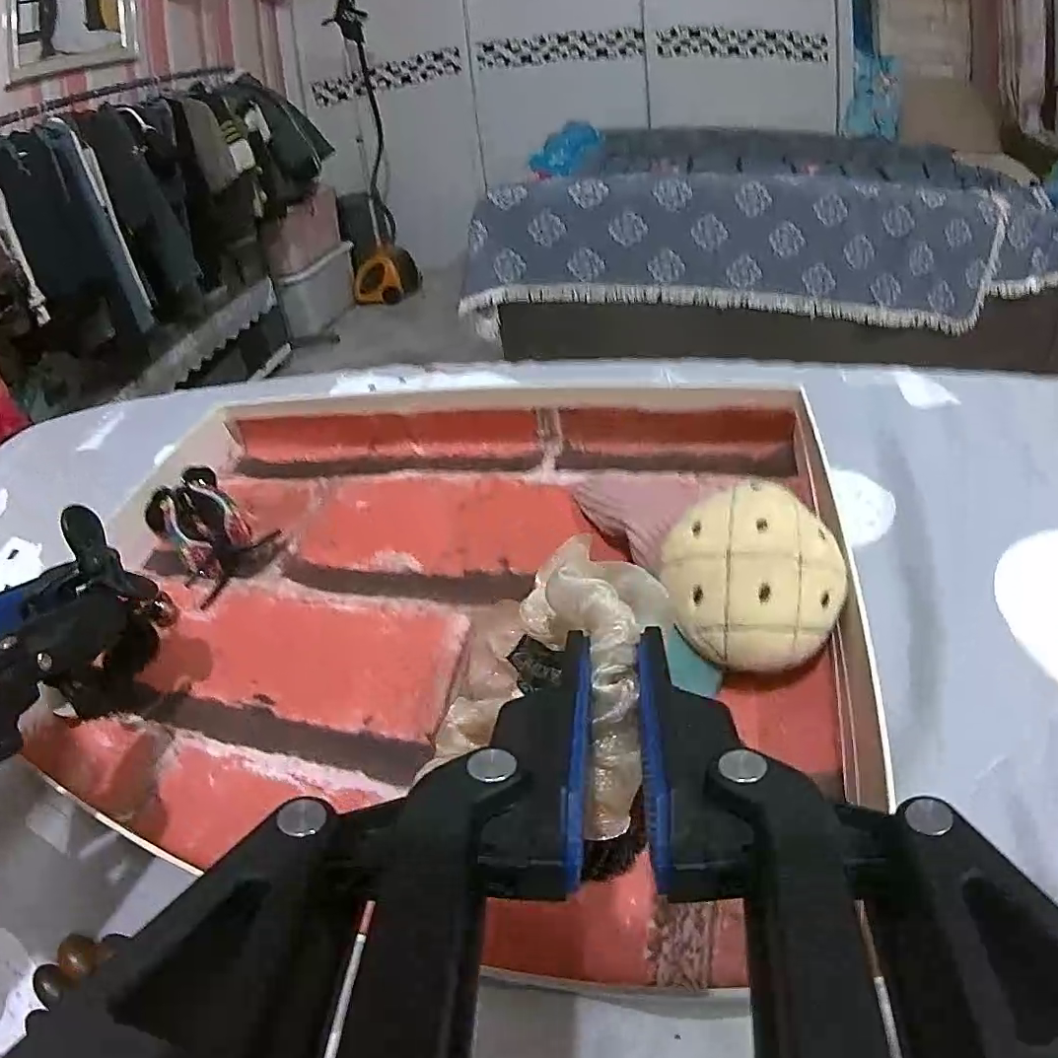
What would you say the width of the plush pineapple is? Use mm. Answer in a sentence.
Width-wise, the plush pineapple comes in at 58mm.
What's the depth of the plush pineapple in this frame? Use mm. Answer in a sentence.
Looking through the camera, the plush pineapple is about 172mm away.
